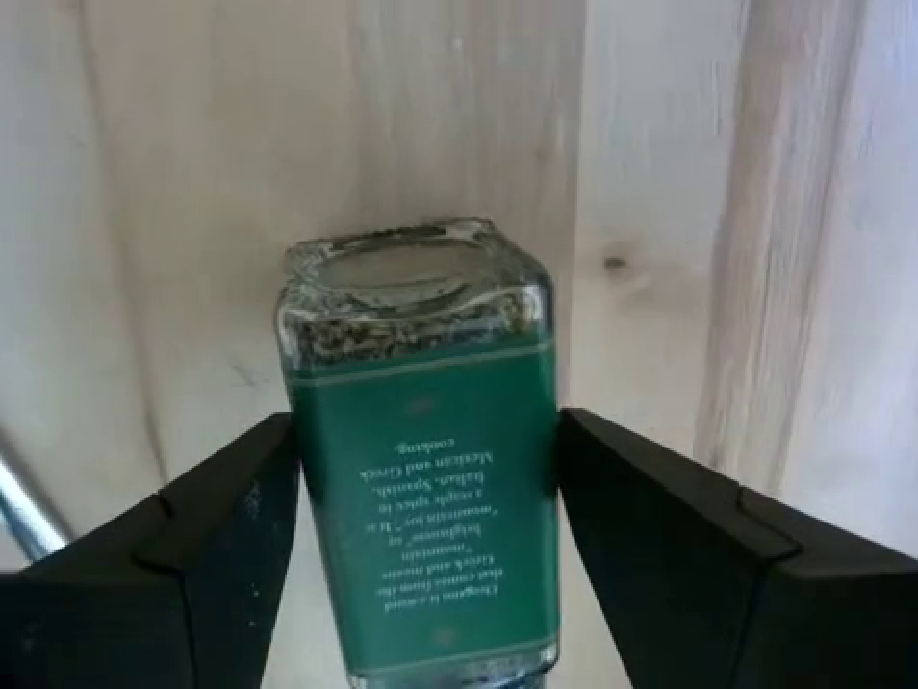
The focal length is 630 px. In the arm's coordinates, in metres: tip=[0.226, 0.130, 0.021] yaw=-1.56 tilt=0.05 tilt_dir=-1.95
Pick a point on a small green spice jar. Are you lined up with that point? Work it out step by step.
Small green spice jar: pixel (416, 303)
Where the gripper would land: (442, 444)
Offset right in the image ≈ -0.007 m
Offset up in the image ≈ 0.029 m
Image right, in the arm's axes = (cos(yaw), sin(yaw)) = (cos(-1.56), sin(-1.56)) = (0.011, -1.000)
Image up, in the arm's axes = (-sin(yaw), cos(yaw)) = (1.000, 0.011)
Move = offset right * image right + offset up * image up = -0.007 * (0.011, -1.000) + 0.029 * (1.000, 0.011) = (0.029, 0.007) m
Target = tip + move = (0.226, 0.130) + (0.029, 0.007) = (0.255, 0.137) m
Length of the move = sqrt(0.029^2 + 0.007^2) = 0.030 m
Lined up (within 0.02 m)? 0.030 >= 0.02, so no
